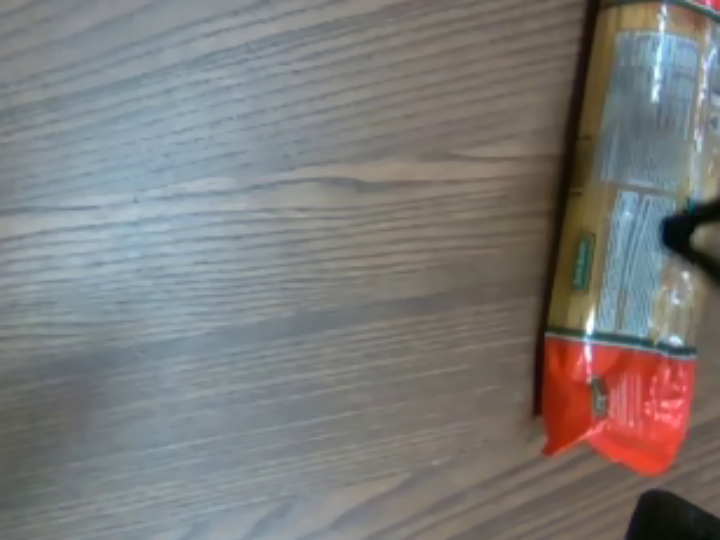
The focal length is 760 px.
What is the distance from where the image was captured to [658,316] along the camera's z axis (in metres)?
0.438

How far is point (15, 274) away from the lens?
325 millimetres

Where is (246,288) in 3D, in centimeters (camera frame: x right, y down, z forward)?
(-5.7, 0.9, 37.2)

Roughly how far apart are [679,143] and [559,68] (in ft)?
0.239

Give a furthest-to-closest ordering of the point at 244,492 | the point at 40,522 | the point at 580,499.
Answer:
the point at 580,499 > the point at 244,492 > the point at 40,522

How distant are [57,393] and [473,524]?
0.234 metres

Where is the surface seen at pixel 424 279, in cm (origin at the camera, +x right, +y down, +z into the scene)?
(3.2, 0.5, 41.4)

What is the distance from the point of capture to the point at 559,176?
44.9 cm

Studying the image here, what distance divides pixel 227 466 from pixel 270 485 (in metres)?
0.024

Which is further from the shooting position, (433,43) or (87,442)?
(433,43)

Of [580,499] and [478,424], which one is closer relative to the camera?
[478,424]

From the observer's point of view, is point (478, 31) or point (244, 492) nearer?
point (244, 492)

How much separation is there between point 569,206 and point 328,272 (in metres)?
0.141

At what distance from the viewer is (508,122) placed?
43.4 cm

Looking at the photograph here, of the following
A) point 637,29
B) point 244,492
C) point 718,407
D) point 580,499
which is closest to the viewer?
point 244,492

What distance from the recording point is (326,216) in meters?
0.390

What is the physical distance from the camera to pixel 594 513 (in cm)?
46.2

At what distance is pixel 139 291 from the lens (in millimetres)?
350

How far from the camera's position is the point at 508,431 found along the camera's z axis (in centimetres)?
43.7

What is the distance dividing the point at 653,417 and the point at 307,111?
0.241 meters

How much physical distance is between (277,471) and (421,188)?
164 millimetres

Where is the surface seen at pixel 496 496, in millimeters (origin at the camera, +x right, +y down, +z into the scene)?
(72, 123, 435)

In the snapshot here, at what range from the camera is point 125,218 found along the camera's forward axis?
347 millimetres
